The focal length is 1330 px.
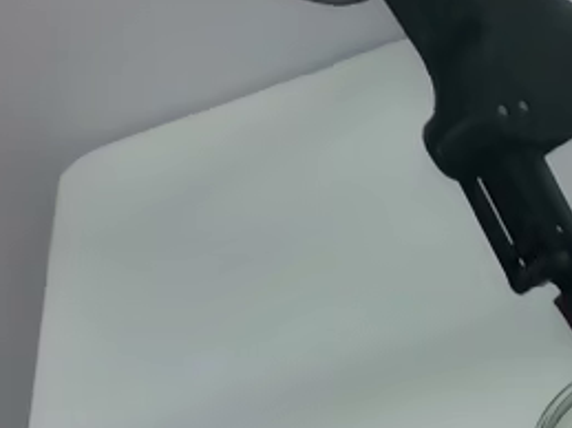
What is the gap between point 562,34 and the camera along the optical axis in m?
0.422

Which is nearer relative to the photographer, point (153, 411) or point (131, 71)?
point (153, 411)

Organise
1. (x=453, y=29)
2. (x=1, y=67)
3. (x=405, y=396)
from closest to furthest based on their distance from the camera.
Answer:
(x=453, y=29) → (x=405, y=396) → (x=1, y=67)

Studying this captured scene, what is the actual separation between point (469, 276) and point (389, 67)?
8.80 inches

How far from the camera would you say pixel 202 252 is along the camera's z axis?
0.652m

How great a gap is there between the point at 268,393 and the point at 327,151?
0.191 m

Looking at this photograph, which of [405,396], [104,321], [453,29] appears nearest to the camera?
[453,29]

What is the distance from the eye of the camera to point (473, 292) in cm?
54.6

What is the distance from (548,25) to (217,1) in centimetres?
36.6

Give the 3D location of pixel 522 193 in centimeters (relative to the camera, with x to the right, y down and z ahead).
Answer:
(7.4, -0.7, 41.7)

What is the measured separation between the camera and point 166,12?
30.04 inches

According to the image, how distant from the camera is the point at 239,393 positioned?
0.545m

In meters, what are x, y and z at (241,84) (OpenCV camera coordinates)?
(-0.025, -0.075, 0.790)

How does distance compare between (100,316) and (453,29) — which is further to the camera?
(100,316)

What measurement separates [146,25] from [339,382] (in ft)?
1.017

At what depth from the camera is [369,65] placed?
763 millimetres

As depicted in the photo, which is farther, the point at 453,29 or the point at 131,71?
the point at 131,71

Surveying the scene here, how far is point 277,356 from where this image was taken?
0.558 meters

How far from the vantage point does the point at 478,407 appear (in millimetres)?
486

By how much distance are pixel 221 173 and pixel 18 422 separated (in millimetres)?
288

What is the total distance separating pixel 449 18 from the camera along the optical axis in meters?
0.420

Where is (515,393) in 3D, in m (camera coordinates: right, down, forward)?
(0.084, 0.066, 0.484)
